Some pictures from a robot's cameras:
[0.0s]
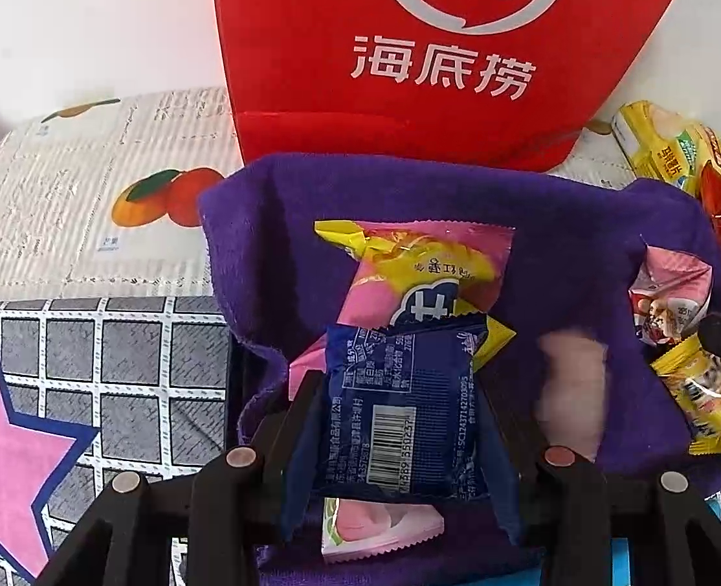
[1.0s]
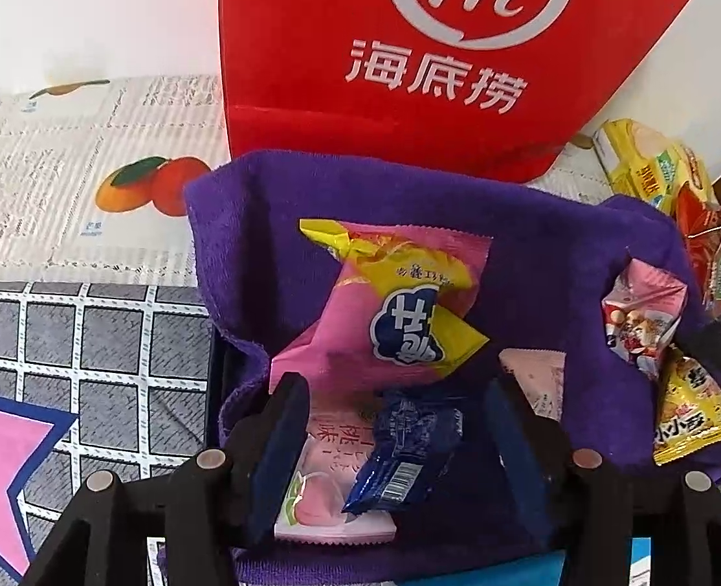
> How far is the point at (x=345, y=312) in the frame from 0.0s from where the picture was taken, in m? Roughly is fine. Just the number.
0.15
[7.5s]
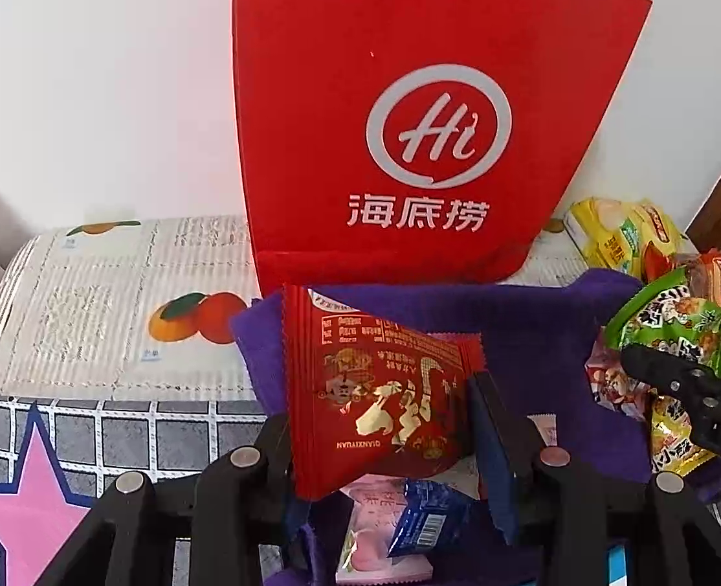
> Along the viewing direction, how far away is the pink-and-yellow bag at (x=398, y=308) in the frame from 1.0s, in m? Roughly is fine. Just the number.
0.15
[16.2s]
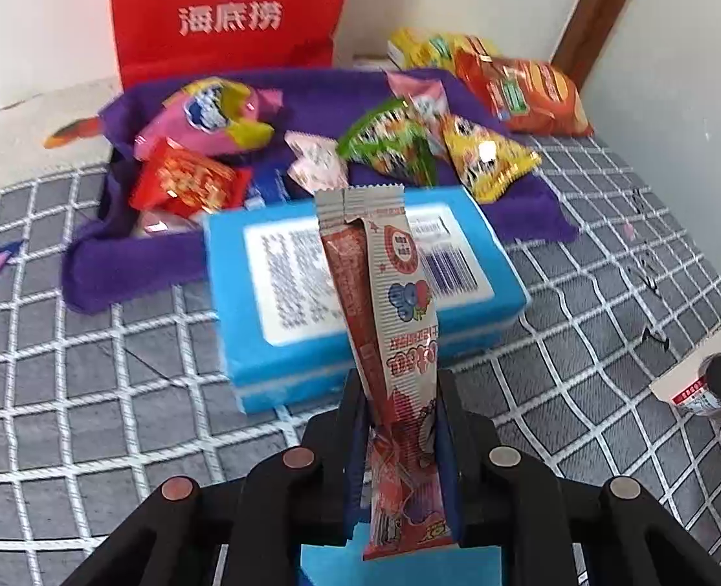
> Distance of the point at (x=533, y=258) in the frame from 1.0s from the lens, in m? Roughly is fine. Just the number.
0.24
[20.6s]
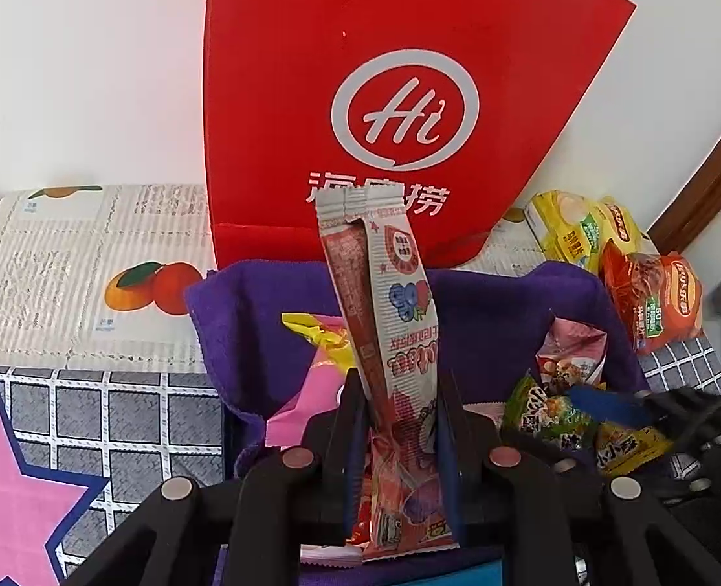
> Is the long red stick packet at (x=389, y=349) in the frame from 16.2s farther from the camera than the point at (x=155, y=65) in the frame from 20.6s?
No.
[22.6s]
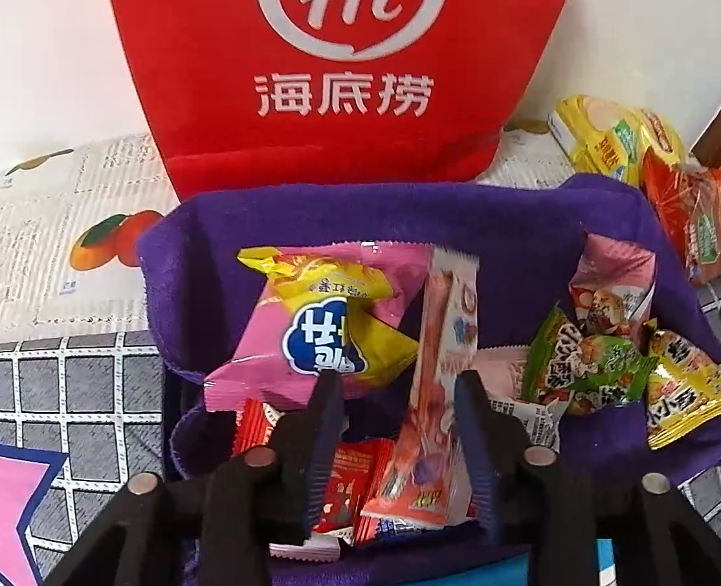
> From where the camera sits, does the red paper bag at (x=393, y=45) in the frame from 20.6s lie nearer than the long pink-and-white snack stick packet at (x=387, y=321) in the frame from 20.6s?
No.
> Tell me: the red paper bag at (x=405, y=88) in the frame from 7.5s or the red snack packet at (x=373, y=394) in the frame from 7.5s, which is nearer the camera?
red snack packet
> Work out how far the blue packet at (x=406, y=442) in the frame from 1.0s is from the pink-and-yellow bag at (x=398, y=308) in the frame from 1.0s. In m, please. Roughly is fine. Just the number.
0.06
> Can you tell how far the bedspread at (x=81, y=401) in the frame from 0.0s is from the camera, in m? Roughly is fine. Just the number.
0.17
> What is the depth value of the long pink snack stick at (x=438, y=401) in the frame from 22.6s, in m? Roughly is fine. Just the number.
0.15
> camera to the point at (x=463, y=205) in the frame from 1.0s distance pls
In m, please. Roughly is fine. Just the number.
0.23
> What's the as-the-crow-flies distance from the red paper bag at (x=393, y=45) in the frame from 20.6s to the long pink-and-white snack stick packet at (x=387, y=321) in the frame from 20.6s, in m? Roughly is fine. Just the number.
0.15
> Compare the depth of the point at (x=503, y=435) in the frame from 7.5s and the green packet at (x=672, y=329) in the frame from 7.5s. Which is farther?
green packet at (x=672, y=329) in the frame from 7.5s
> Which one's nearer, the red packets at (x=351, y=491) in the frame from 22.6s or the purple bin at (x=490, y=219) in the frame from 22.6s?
red packets
